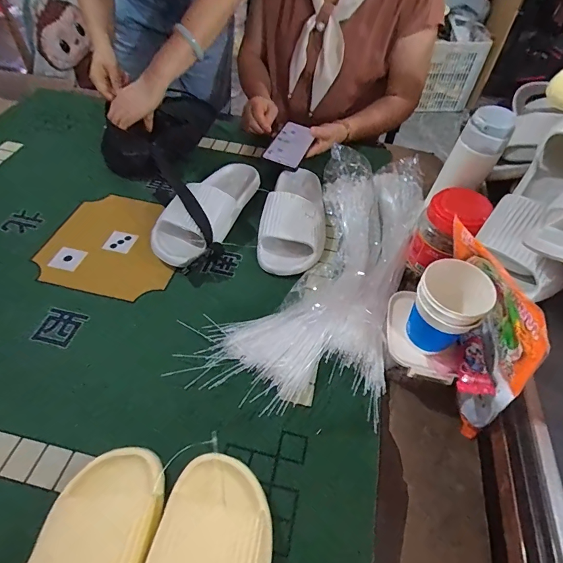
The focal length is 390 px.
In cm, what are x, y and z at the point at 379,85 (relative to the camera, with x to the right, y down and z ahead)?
(24.3, -48.7, 96.0)

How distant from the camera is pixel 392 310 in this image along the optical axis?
19.61 inches

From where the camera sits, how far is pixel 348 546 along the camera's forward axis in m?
0.375

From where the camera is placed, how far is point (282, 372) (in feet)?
1.539

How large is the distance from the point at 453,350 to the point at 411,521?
0.618 ft

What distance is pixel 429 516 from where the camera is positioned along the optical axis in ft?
1.317

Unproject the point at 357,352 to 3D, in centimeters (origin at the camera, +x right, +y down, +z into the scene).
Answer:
(9.7, 9.0, 49.1)

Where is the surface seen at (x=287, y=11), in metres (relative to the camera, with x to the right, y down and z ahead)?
(0.013, -0.629, 0.901)

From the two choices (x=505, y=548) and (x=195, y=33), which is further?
(x=195, y=33)

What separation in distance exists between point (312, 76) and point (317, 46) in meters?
0.066

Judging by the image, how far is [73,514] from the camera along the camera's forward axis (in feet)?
1.141

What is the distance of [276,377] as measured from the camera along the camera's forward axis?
46.7cm

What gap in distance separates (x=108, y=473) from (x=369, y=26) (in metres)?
0.941

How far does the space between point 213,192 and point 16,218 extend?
0.361 m

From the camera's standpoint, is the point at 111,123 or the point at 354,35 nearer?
the point at 111,123

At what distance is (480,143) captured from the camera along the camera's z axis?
21.21 inches

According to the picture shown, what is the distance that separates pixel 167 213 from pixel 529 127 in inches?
23.94

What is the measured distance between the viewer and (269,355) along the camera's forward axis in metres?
0.478

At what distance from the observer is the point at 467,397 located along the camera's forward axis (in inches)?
18.18

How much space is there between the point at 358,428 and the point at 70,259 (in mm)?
496

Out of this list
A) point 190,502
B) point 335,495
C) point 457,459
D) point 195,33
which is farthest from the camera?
point 195,33

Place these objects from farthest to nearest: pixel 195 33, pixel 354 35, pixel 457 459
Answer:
pixel 354 35 > pixel 195 33 > pixel 457 459

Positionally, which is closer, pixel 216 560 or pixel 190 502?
pixel 216 560
